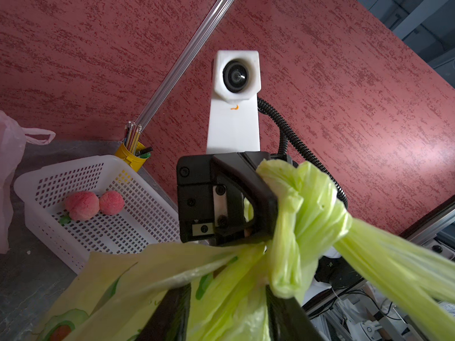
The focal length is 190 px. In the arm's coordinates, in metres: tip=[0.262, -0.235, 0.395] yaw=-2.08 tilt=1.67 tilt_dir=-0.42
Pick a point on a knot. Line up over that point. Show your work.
Knot: at (309, 218)
Spot straight below the gripper: (228, 277)
Gap right in the image ~ 0.000 m
Gap up in the image ~ -0.008 m (measured parallel to the ground, though from here the point appears above the landing spot)
Image right, in the arm's axes = (cos(yaw), sin(yaw)) = (cos(-2.08), sin(-2.08)) = (-0.487, -0.873)
Image up, in the arm's axes = (-sin(yaw), cos(yaw)) = (0.873, -0.487)
Move = gap right * image right + gap up * image up = 0.000 * (-0.487, -0.873) + (-0.008) * (0.873, -0.487) = (-0.007, 0.004) m
Target = tip + move = (0.262, -0.235) + (-0.007, 0.004) = (0.255, -0.231) m
Length of the move = sqrt((-0.007)**2 + 0.004**2) = 0.008 m
Lined up before the move (within 0.02 m)? 0.008 < 0.02, so yes
